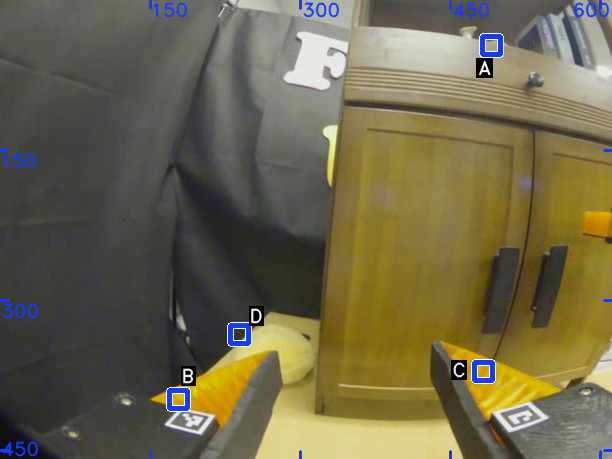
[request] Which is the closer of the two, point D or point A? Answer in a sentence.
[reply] That's point A.
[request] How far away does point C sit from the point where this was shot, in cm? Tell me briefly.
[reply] Close to 9.4 cm.
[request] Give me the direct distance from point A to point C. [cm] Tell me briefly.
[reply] Roughly 35.3 cm.
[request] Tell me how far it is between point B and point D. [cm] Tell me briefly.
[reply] About 87.9 cm, straight-line.
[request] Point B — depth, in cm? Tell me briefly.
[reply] 8.8 cm, roughly.
